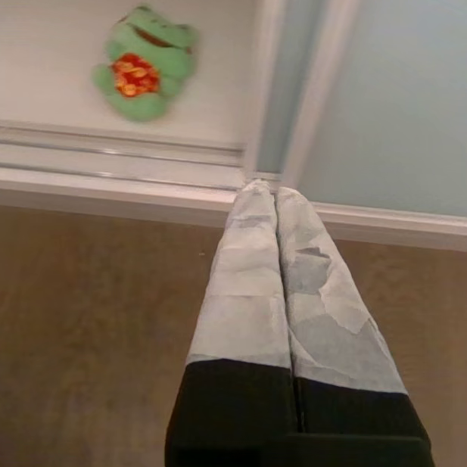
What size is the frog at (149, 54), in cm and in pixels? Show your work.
Real span ≈ 15.8 cm
Edge pixels: (120, 113), (167, 20)
Span in the image = sqrt((167 - 120)^2 + (113 - 20)^2) = 104 px
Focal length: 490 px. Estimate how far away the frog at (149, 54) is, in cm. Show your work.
Distance = focal length * real span / span in the image = 490 * 15.8 / 104 = 74.4 cm
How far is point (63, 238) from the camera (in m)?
0.742
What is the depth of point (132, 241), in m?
0.745
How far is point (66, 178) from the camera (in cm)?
71.1
